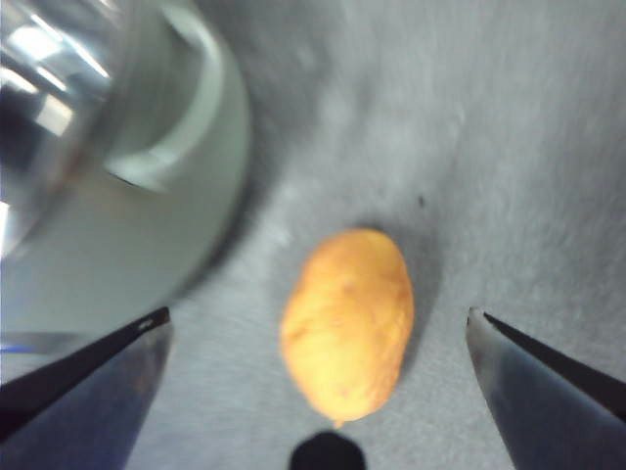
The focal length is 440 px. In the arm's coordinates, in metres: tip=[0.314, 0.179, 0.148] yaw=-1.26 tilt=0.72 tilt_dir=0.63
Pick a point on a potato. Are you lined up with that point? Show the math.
Potato: at (346, 322)
Spot straight below the gripper: (359, 335)
Offset right in the image ≈ -0.005 m
Offset up in the image ≈ 0.006 m
Image right, in the arm's axes = (cos(yaw), sin(yaw)) = (cos(-1.26), sin(-1.26)) = (0.306, -0.952)
Image up, in the arm's axes = (-sin(yaw), cos(yaw)) = (0.952, 0.306)
Move = offset right × image right + offset up × image up = -0.005 × (0.306, -0.952) + 0.006 × (0.952, 0.306) = (0.004, 0.007) m
Target = tip + move = (0.314, 0.179) + (0.004, 0.007) = (0.318, 0.186) m
Distance to move = √(0.004² + 0.007²) = 0.008 m
Lined up (within 0.02 m)? 0.008 < 0.02, so yes
